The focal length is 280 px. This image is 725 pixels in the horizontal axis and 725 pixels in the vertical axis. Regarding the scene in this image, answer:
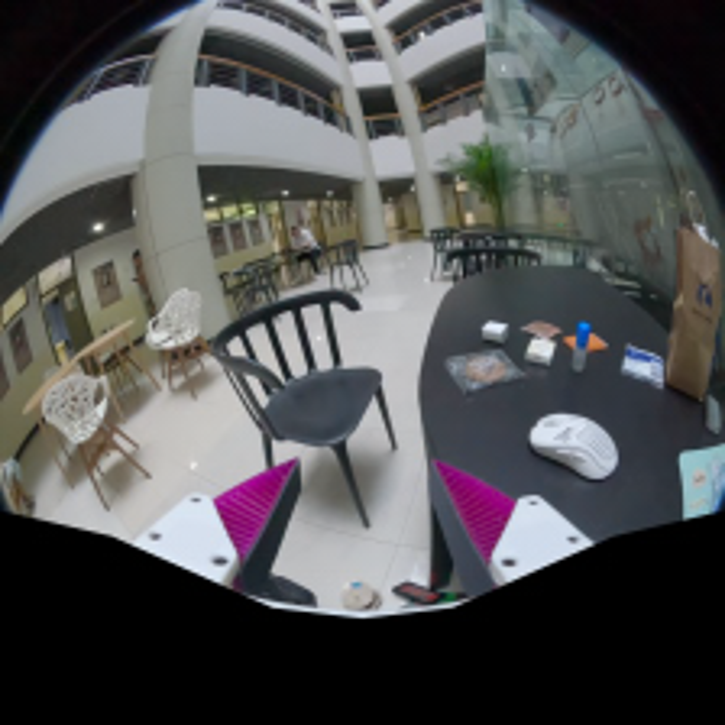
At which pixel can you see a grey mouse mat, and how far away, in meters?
(483, 370), 0.421 meters

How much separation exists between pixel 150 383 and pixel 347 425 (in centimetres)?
325.2

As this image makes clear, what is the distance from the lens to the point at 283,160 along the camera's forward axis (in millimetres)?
4054

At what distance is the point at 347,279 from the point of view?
5297 millimetres

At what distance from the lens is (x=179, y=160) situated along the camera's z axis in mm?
2099

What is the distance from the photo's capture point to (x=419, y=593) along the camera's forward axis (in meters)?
0.683

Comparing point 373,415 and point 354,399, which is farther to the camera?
point 373,415

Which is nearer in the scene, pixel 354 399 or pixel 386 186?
pixel 354 399

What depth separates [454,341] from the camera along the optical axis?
561 millimetres

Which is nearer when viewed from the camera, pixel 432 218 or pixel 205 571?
pixel 205 571

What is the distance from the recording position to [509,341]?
51.7 centimetres

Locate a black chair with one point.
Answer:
(302, 357)

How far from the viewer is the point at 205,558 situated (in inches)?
2.38

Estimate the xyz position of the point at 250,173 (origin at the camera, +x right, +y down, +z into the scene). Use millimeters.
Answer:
(-1928, -3236, 3777)

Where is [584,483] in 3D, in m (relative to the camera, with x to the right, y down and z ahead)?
(0.237, 0.131, 0.208)

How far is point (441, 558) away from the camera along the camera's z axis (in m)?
0.534

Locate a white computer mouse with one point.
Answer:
[574, 445]

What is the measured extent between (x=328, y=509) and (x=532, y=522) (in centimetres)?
120.6

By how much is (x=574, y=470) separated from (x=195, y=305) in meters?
2.797

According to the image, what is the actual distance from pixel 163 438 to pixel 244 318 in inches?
62.14

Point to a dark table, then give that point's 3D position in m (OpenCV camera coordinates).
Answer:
(519, 409), at (0.214, 0.066, 0.342)

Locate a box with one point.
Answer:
(697,318)
